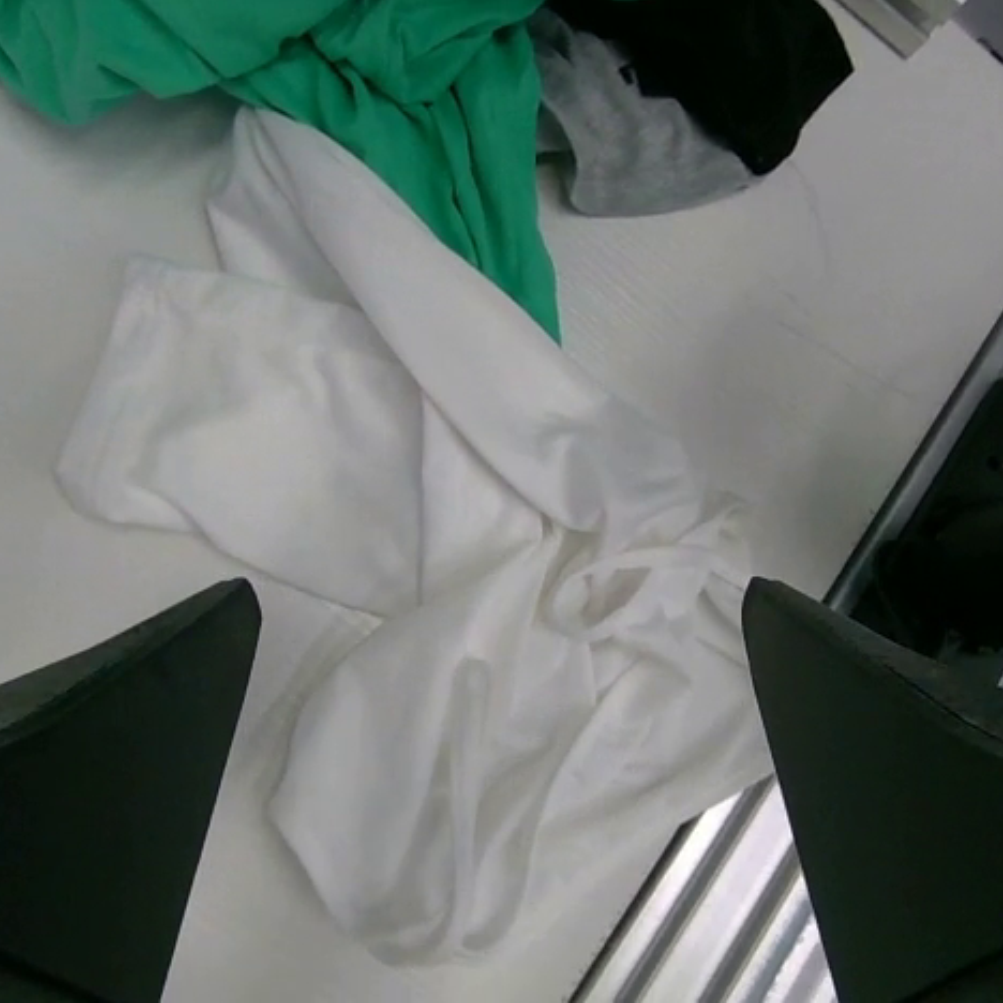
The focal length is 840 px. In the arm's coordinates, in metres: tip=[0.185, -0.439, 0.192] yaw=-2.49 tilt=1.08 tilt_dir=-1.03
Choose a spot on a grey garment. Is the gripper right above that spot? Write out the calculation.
Grey garment: pixel (637, 157)
Going straight down, the gripper lands at: (416, 630)
Error right in the image ≈ 0.097 m
Error up in the image ≈ 0.210 m
Image right, in the arm's axes = (cos(yaw), sin(yaw)) = (cos(-2.49), sin(-2.49)) = (-0.795, -0.606)
Image up, in the arm's axes = (-sin(yaw), cos(yaw)) = (0.606, -0.795)
Move = error right · image right + error up · image up = 0.097 · (-0.795, -0.606) + 0.210 · (0.606, -0.795) = (0.050, -0.226) m
New position = tip + move = (0.185, -0.439) + (0.050, -0.226) = (0.235, -0.665) m
Length of the move = √(0.050² + (-0.226)²) = 0.231 m
Lined up (within 0.02 m)? 0.231 ≥ 0.02, so no
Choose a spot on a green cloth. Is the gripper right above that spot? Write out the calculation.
Green cloth: pixel (408, 65)
Going straight down, the gripper lands at: (416, 630)
Error right in the image ≈ -0.008 m
Error up in the image ≈ 0.211 m
Image right, in the arm's axes = (cos(yaw), sin(yaw)) = (cos(-2.49), sin(-2.49)) = (-0.795, -0.606)
Image up, in the arm's axes = (-sin(yaw), cos(yaw)) = (0.606, -0.795)
Move = error right · image right + error up · image up = -0.008 · (-0.795, -0.606) + 0.211 · (0.606, -0.795) = (0.134, -0.163) m
New position = tip + move = (0.185, -0.439) + (0.134, -0.163) = (0.319, -0.602) m
Length of the move = √(0.134² + (-0.163)²) = 0.211 m
Lined up (within 0.02 m)? 0.211 ≥ 0.02, so no
